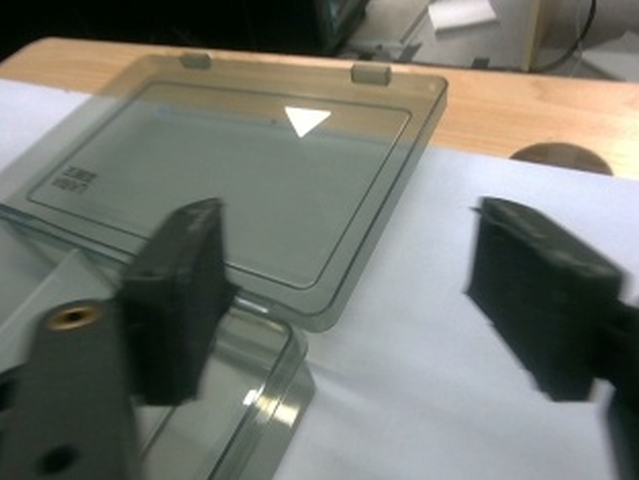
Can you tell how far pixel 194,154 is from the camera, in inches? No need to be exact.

10 in

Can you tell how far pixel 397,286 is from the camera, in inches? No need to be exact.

7 in

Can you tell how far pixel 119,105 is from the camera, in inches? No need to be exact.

12 in

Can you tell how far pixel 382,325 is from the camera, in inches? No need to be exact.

7 in

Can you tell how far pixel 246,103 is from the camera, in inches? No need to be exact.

11 in

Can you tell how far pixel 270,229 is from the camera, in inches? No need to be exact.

8 in

